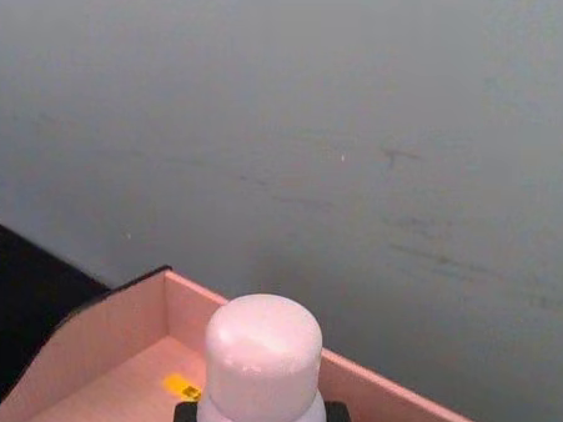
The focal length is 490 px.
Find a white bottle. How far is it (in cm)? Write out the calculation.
Location: (261, 421)
Endpoints: (198, 411), (324, 405)
Size in pixels = √((324 − 198)² + (411 − 405)²) = 126 px
Actual size ≈ 3.7 cm
Distance from the camera = focal length × actual size / size in pixels = 490 × 3.7 / 126 = 14.4 cm
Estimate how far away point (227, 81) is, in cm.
35.3
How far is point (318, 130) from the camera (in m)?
0.320
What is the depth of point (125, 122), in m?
0.447
